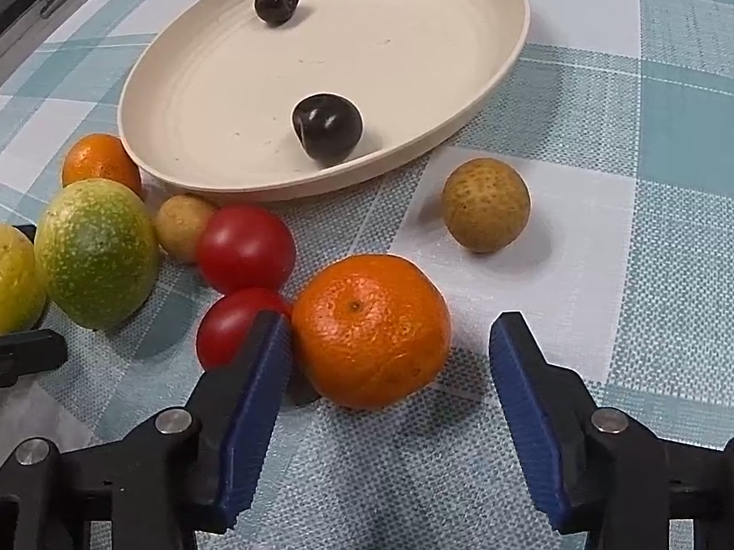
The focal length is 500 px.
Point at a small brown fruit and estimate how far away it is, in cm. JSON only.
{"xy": [485, 197], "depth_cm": 13.8}
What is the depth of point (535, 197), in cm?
16.3
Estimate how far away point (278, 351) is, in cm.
10.8
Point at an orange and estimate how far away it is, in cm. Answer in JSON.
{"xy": [373, 325], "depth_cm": 11.4}
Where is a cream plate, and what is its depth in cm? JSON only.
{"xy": [404, 25], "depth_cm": 23.5}
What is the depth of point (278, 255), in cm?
14.7
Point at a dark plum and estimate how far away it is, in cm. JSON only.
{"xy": [327, 121], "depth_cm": 17.4}
